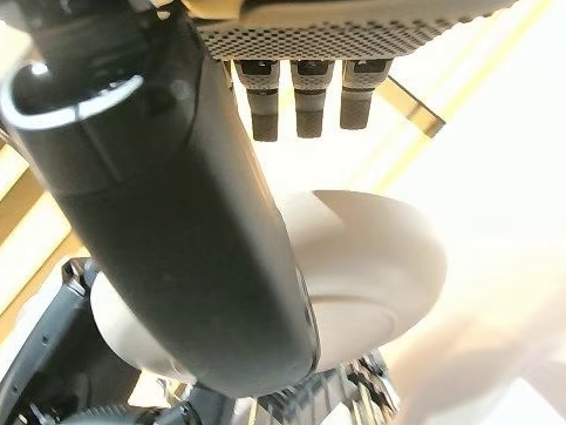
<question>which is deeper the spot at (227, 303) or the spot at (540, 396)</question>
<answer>The spot at (540, 396) sits farther back.</answer>
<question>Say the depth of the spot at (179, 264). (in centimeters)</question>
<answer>I'd say 6.3 cm.</answer>
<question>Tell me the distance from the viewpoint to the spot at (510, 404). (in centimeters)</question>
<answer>The depth is 19.7 cm.</answer>
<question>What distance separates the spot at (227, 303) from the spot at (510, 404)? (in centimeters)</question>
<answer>About 20.6 cm.</answer>
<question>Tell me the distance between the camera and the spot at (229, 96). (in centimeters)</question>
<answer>Approximately 6.0 cm.</answer>
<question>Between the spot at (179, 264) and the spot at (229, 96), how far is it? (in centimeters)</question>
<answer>My estimate is 3.1 cm.</answer>
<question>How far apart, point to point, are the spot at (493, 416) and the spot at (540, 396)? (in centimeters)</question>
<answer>It's about 2.9 cm.</answer>
